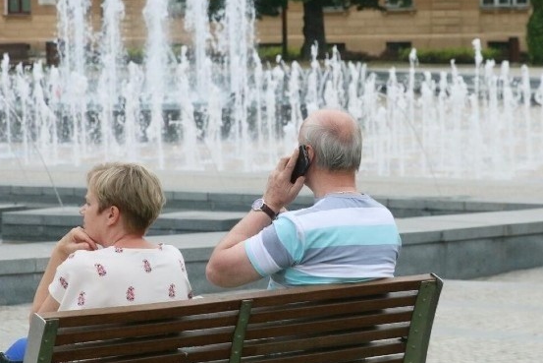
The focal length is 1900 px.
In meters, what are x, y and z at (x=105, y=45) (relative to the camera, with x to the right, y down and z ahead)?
(-4.73, -3.86, 54.23)

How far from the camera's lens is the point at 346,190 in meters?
5.92

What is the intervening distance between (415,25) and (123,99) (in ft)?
79.7

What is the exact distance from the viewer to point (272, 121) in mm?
29978

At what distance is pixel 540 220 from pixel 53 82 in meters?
22.8

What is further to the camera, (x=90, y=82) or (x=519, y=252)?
(x=90, y=82)

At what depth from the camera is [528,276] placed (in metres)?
12.2

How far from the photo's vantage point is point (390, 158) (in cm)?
2374

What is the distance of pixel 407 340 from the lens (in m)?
5.99

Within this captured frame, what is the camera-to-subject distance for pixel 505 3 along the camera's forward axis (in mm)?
56017

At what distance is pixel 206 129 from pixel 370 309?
22.4m

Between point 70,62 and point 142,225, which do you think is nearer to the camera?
point 142,225

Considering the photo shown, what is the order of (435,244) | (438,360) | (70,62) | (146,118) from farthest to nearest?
(70,62)
(146,118)
(435,244)
(438,360)

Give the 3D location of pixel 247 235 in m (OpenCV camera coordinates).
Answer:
(-0.07, 0.17, 5.88)

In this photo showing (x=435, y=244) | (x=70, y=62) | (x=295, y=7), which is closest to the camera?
(x=435, y=244)

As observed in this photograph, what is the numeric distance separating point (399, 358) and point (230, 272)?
0.63 m

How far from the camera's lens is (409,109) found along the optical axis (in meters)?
32.7

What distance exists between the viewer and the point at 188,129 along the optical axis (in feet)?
89.3

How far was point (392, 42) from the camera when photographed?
5679cm

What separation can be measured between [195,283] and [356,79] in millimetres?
27636

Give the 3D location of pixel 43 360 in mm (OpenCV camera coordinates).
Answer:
(-613, 481, 5139)

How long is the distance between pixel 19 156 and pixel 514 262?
12908 millimetres
